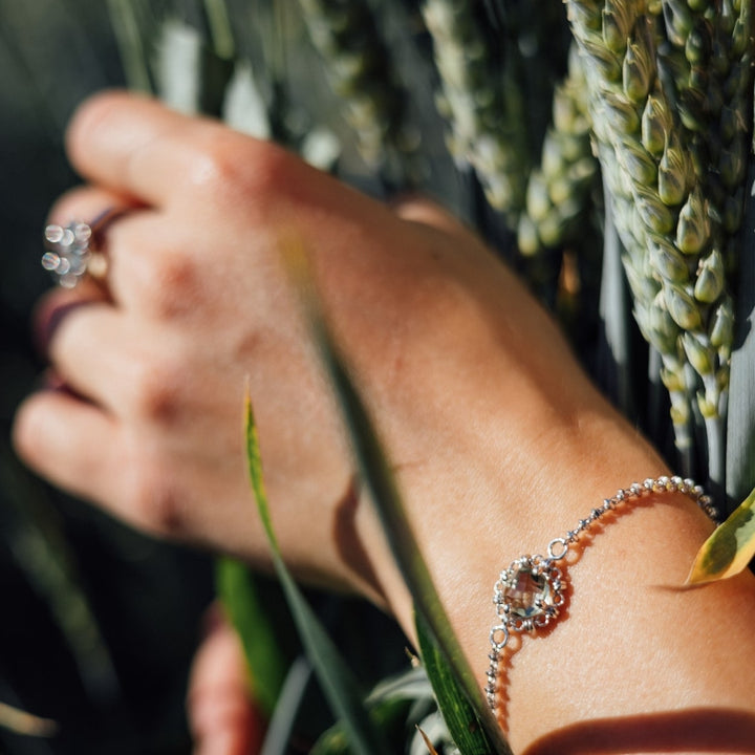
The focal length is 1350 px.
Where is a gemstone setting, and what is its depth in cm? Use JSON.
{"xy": [529, 594], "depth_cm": 22.6}
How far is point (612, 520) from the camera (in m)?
0.229
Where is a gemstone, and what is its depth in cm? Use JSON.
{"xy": [527, 591], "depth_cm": 22.7}
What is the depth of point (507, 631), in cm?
22.8
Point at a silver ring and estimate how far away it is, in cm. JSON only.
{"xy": [77, 250], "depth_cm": 30.5}
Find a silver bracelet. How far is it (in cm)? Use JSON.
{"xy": [547, 582], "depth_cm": 22.6}
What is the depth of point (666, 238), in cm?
21.3
